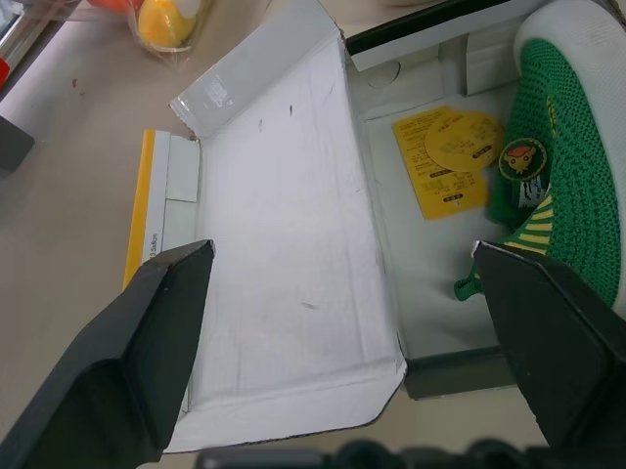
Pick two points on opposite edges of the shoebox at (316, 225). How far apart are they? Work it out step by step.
Physical size ≈ 20.2 cm
Opposite edges: (132, 227), (497, 225)
Apparent size = sqrt((497 - 132)^2 + (227 - 225)^2) = 365 px
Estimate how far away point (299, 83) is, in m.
0.210
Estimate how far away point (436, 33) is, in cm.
20.2
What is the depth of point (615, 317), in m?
0.063
